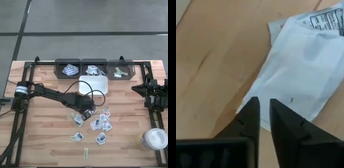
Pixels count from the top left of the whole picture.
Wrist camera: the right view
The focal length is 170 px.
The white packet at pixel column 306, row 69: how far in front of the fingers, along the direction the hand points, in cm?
2.7 cm

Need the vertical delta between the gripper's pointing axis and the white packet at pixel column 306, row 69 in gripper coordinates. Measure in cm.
up by 1.6 cm

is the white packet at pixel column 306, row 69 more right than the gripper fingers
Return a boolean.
true

